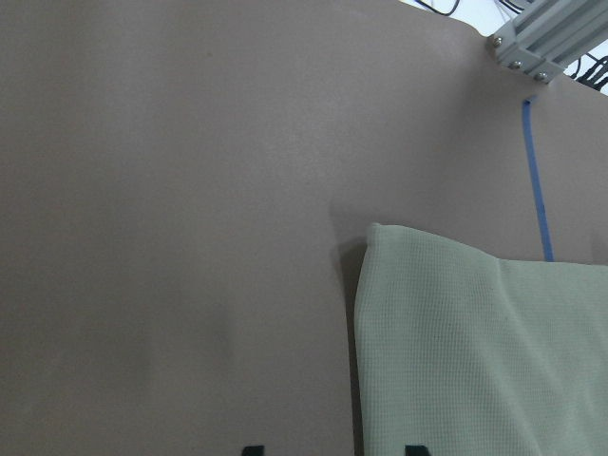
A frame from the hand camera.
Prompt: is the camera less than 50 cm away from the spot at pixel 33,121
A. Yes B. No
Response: A

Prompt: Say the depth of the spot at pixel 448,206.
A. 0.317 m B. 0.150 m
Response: A

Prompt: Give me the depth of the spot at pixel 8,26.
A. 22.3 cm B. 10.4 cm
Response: A

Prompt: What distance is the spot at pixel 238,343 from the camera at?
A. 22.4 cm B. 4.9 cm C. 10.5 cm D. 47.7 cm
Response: A

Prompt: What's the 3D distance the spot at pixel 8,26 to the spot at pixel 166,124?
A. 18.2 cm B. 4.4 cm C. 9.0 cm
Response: C

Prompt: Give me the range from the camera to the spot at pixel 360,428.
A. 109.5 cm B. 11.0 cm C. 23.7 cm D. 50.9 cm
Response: C

